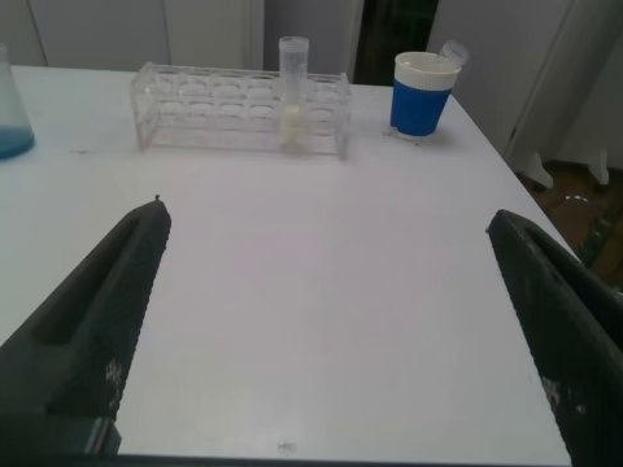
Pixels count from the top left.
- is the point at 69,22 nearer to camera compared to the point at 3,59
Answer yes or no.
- No.
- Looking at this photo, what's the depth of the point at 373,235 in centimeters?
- 39.0 centimetres.
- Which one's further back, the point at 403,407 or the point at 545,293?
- The point at 403,407.
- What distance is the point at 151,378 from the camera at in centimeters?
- 26.2 centimetres.
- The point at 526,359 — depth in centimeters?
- 30.0 centimetres.
